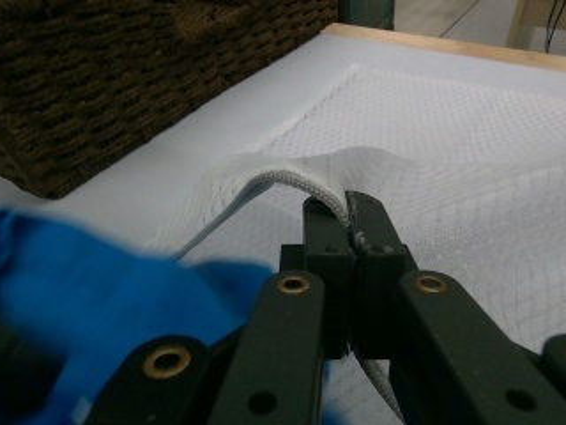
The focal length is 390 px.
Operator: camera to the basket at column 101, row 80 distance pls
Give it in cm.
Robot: 27.2 centimetres
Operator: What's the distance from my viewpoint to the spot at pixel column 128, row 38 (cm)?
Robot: 27.2 centimetres
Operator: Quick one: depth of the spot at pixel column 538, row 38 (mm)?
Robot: 1265 millimetres
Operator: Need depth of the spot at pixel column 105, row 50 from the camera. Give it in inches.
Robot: 10.4 inches
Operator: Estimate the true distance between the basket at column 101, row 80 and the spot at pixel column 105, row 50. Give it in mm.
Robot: 20 millimetres
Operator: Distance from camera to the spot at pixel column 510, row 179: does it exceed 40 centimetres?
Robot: no
